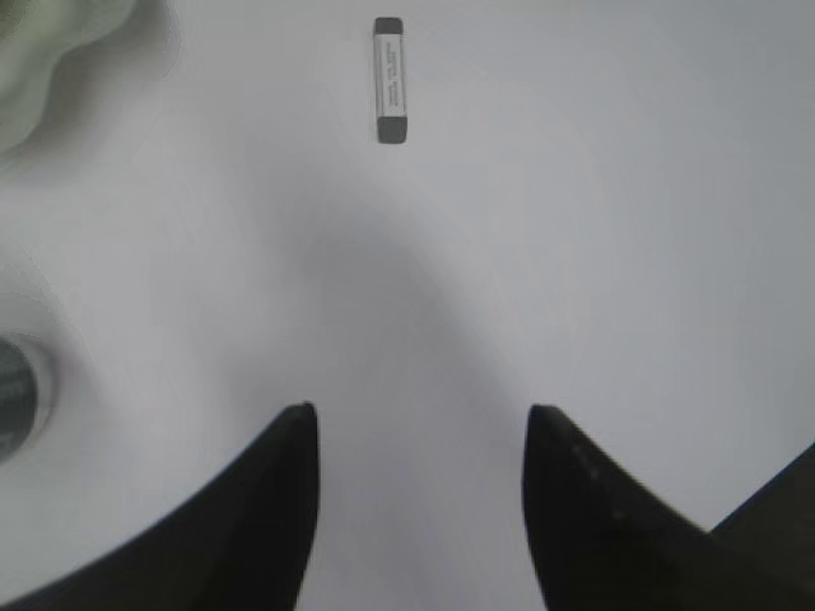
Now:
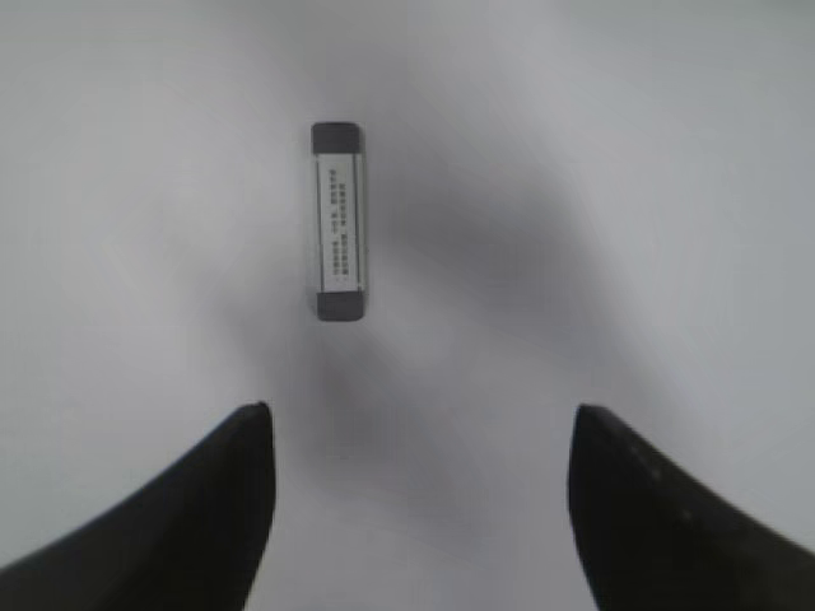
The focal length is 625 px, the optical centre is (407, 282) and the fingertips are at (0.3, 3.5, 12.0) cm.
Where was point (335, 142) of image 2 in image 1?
[389, 27]
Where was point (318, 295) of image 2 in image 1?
[380, 120]
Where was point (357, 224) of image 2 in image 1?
[402, 76]
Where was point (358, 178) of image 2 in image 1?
[403, 49]
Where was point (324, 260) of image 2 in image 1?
[384, 96]
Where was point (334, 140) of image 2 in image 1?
[388, 26]
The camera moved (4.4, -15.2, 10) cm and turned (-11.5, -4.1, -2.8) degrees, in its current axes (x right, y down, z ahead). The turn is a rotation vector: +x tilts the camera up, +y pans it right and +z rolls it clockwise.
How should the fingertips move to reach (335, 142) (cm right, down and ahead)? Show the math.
Same point in image 1: (389, 27)
Lens distortion: small
With the camera's turn undone = (389, 27) rotated by (11.5, 4.1, 2.8) degrees = (452, -135)
Disparity in y = -135 - 142 = -277 px
Pixels from centre = -135 - 282 = -417 px
Depth = (focal length × move down - pixels from centre × move ahead) / disparity = (625 × (-15.2) - (-417) × 10) / (-277) = (-9500 - (-4170)) / (-277) = -5330 / (-277) = 19.2 cm
Right of the camera = (x - centre x) × depth / focal length = (335 - 407) × 19.2 / 625 = -2.2 cm
Down from the camera = (y - centre y) × depth / focal length = (142 - 282) × 19.2 / 625 = -4.3 cm
From the fingertips = (right, down, depth) - fingertips = (-2.2, -4.3, 19.2) - (0.3, 3.5, 12.0) = (-2.5, -7.8, 7.2) cm
Between the fingers? no
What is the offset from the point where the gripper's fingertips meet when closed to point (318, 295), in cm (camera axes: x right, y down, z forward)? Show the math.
Same point in image 1: (380, 120)
Lens distortion: small
With the camera's turn undone = (380, 120) rotated by (11.5, 4.1, 2.8) degrees = (436, -23)
Disparity in y = -23 - 295 = -318 px
Pixels from centre = -23 - 282 = -305 px
Depth = (focal length × move down - pixels from centre × move ahead) / disparity = (625 × (-15.2) - (-305) × 10) / (-318) = (-9500 - (-3050)) / (-318) = -6450 / (-318) = 20.3 cm
Right of the camera = (x - centre x) × depth / focal length = (318 - 407) × 20.3 / 625 = -2.9 cm
Down from the camera = (y - centre y) × depth / focal length = (295 - 282) × 20.3 / 625 = 0.4 cm
From the fingertips = (right, down, depth) - fingertips = (-2.9, 0.4, 20.3) - (0.3, 3.5, 12.0) = (-3.2, -3.1, 8.3) cm
Between the fingers? no
